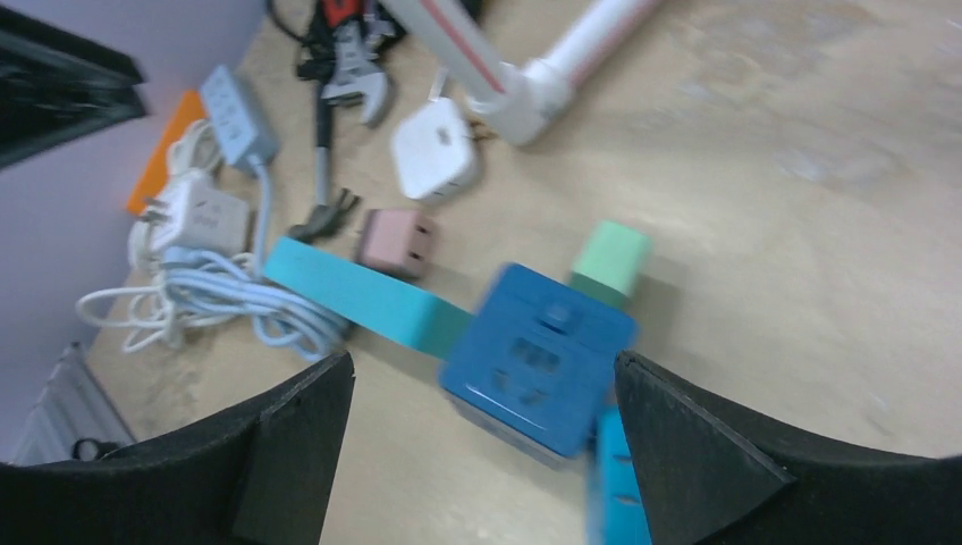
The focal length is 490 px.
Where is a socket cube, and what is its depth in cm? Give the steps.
Location: (395, 246)
Edge pixels: (363, 231), (432, 251)
Span in the image = sqrt((432 - 363)**2 + (251 - 231)**2) = 72 px
Physical span ~ 4.8 cm
Distance from the camera = focal length * physical span / span in the image = 490 * 4.8 / 72 = 32.7 cm
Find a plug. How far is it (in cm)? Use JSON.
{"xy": [245, 135], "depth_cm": 46.3}
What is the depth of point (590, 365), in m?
0.181
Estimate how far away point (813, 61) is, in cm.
23.8
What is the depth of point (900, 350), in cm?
18.7
